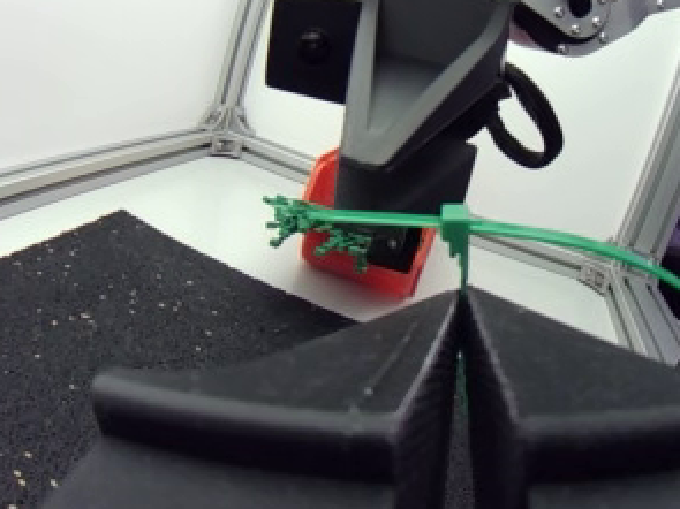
**Question:** The spot at pixel <215, 123> further away than the spot at pixel <639, 157>? (yes/no)
**Answer:** yes

**Question:** Need depth of the spot at pixel <420, 125> from the camera.
**Answer:** 5.1 inches

**Question:** Give the depth of the spot at pixel <104, 222> relative to the camera.
**Answer:** 20.6 inches

**Question:** Can you tell how far the spot at pixel <538, 183> is from the camera?
**Answer:** 30.3 inches

**Question:** How far is the spot at pixel <263, 284> from me, looking through this camera?
**Answer:** 20.2 inches

**Question:** Could you estimate how far the spot at pixel <243, 226> is from the camera?
**Answer:** 25.6 inches

**Question:** From the spot at pixel <538, 183>, how far is the spot at pixel <263, 284>?
**Answer:** 19.0 inches

